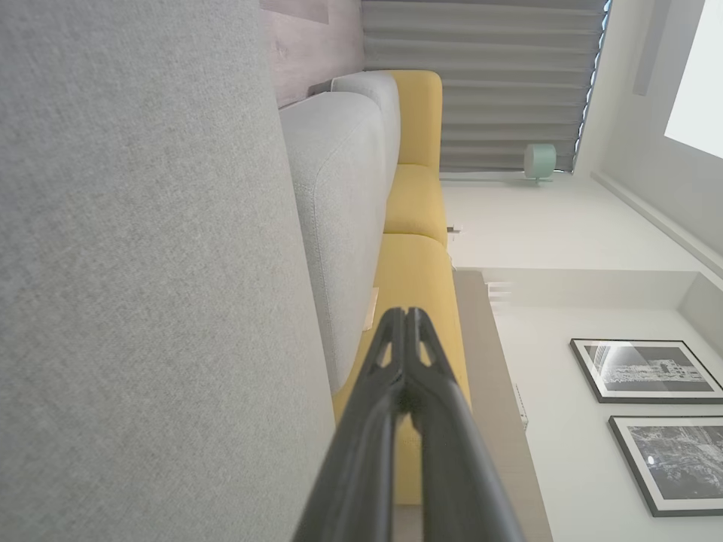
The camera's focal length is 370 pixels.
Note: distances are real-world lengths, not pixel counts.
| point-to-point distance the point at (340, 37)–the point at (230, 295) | 260.6 cm |
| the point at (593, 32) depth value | 303.0 cm |
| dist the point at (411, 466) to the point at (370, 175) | 78.1 cm |
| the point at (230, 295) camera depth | 25.3 cm |
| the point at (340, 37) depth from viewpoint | 238.5 cm |
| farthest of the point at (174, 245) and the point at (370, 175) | the point at (370, 175) |
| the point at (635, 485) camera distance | 120.2 cm |
